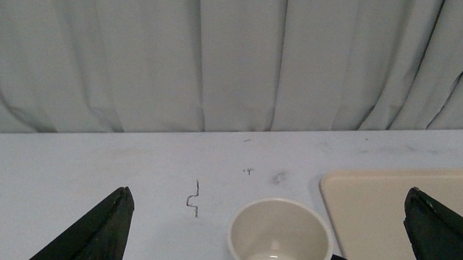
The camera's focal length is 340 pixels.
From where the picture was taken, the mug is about 0.383 metres away.
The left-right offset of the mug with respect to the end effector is 0.048 metres to the right.
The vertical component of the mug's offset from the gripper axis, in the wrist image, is 0.246 metres down.
